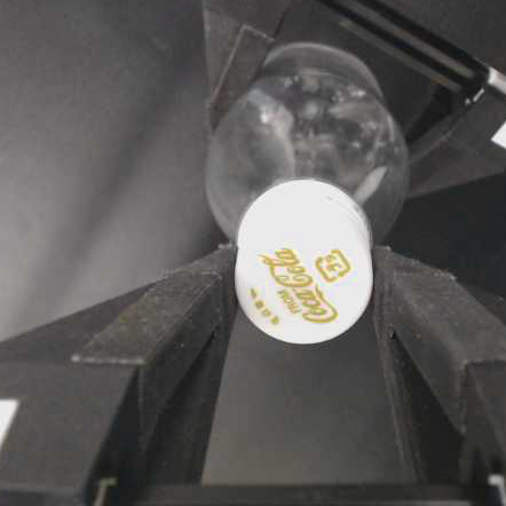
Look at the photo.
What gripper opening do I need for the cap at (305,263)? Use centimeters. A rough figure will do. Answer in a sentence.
To fit around the cap at (305,263), the fingers should spread 3 centimeters.
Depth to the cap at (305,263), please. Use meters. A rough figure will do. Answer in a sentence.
Measured from the camera, the cap at (305,263) is 0.15 meters away.
